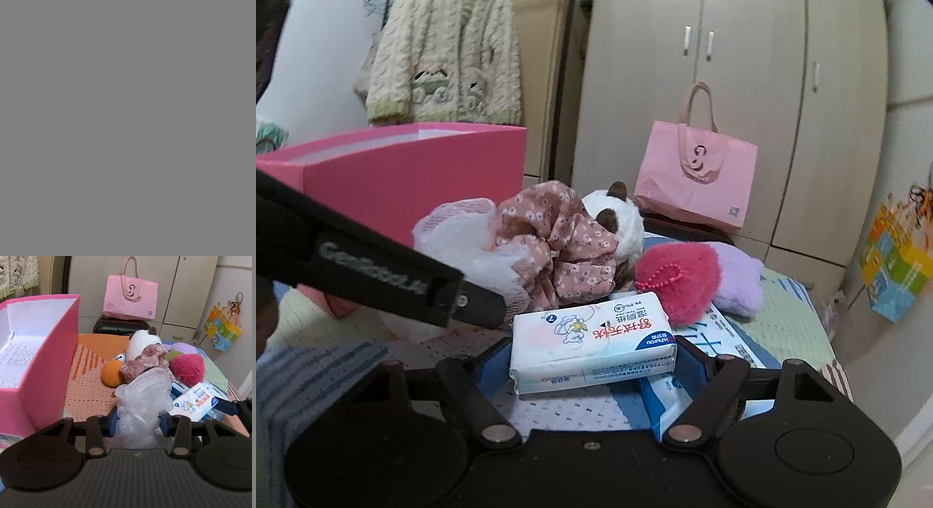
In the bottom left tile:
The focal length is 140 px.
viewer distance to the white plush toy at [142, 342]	23.8 cm
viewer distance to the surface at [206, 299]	91.3 cm
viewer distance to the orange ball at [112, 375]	21.6 cm
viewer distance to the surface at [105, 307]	74.8 cm
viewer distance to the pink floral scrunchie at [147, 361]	16.5 cm
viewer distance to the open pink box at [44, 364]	10.6 cm
